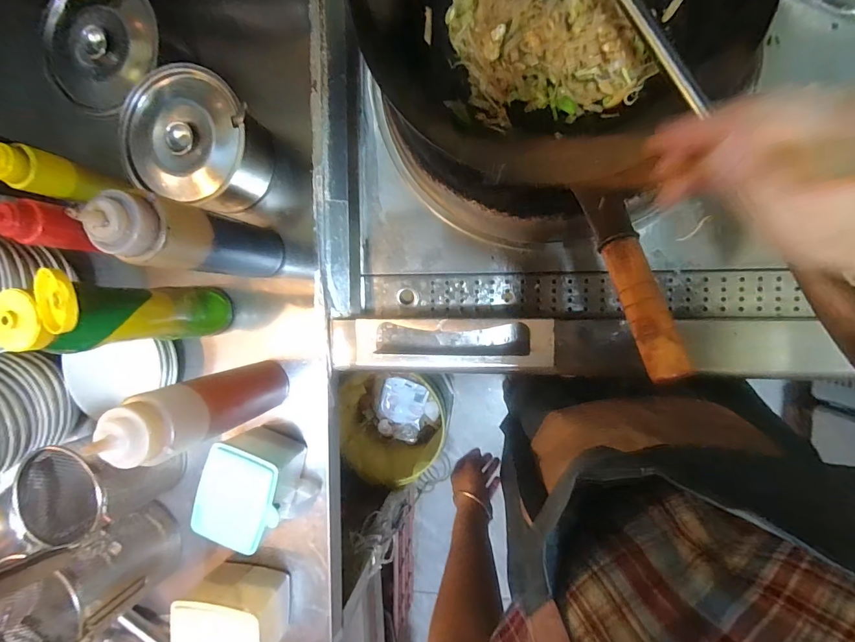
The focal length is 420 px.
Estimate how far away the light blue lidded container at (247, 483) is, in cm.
52.8
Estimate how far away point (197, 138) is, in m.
0.46
